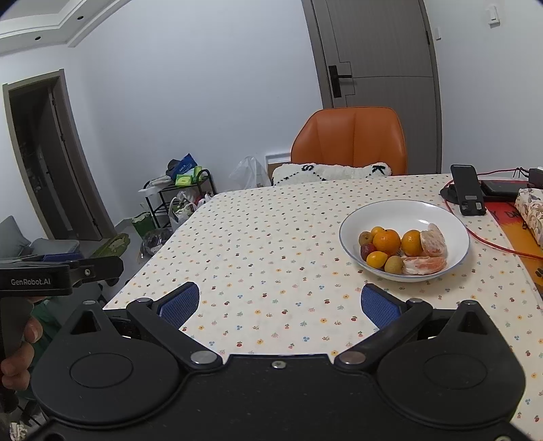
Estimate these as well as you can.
How far does the camera sit from the spot at pixel (335, 55)? (in metres) Leave out the unit.
Answer:
1.42
Find the depth of the spot at pixel (133, 248). (in metres) Leave out the unit.
Answer:
2.11
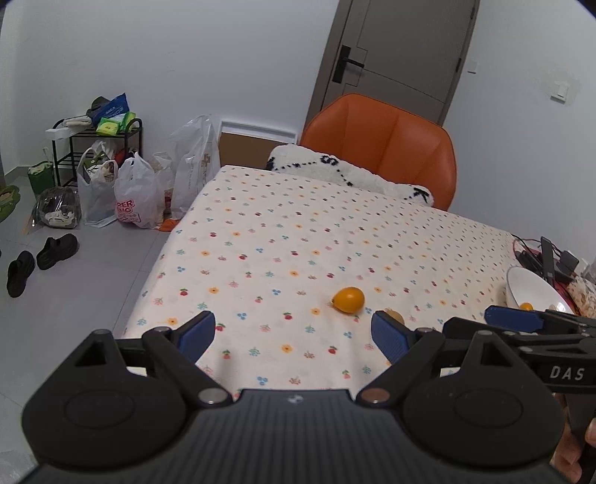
How far does the camera sit from the spot at pixel (238, 287)? (in metres) Leave out the unit.
Answer:
0.24
Find the depth of the spot at pixel (235, 158). (in metres) Leave out the unit.
Answer:
1.53
